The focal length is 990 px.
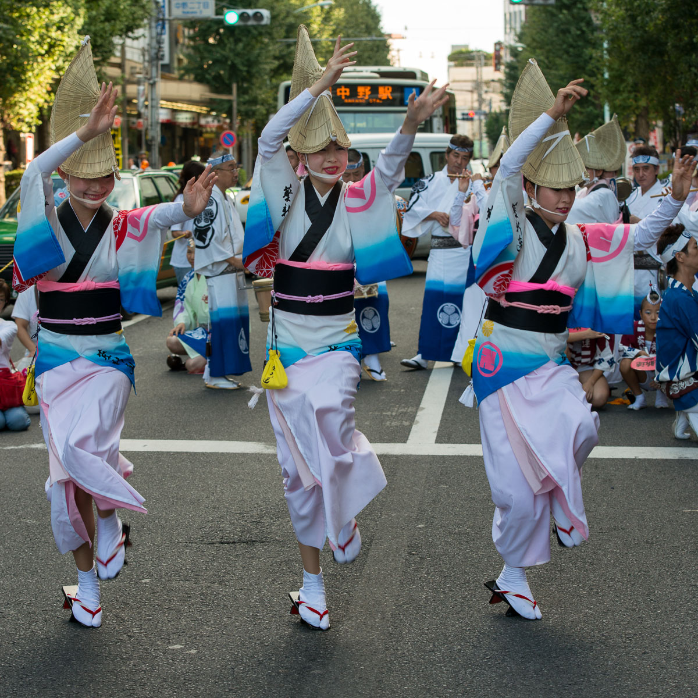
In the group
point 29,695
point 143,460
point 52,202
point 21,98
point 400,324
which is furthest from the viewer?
point 21,98

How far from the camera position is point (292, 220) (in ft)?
13.5

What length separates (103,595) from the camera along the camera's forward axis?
4273 mm

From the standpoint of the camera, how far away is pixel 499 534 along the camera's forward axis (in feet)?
13.3

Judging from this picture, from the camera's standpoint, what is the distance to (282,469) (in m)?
4.07

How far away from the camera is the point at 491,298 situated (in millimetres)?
4270

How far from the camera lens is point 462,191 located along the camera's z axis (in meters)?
8.73

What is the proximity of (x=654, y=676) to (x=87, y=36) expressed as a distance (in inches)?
133

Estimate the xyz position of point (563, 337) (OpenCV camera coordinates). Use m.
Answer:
(0.91, -0.05, 4.19)

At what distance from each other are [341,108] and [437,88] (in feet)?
50.6

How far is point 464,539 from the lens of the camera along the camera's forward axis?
4859 mm

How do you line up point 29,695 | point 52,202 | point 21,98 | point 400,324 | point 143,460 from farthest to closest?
point 21,98 → point 400,324 → point 143,460 → point 52,202 → point 29,695

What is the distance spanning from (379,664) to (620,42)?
1940 cm

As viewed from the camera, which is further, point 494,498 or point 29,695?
point 494,498

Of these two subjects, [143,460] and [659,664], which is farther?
[143,460]

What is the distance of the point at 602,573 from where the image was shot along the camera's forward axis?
4395mm

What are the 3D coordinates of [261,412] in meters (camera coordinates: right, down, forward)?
(-0.68, 0.50, 7.72)

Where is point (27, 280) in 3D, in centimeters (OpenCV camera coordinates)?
(-129, -27, 398)

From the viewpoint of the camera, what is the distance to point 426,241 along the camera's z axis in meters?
16.4

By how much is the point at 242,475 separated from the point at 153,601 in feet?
6.21

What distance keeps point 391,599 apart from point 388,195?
170cm

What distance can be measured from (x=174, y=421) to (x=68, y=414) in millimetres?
3509

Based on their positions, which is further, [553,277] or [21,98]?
[21,98]
